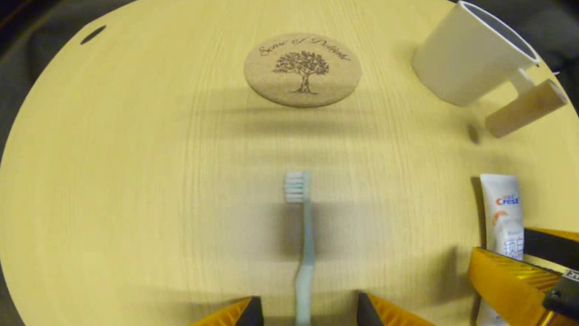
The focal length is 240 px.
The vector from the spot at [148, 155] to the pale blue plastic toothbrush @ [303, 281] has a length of 0.167 m.
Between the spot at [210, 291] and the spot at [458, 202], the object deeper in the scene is the spot at [458, 202].
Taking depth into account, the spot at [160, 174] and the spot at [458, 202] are 0.252 m apart.
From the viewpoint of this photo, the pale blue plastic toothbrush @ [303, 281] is 0.138 m away.
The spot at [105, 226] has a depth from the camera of 0.156 m.
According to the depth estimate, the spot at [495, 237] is 0.131 m from the camera.
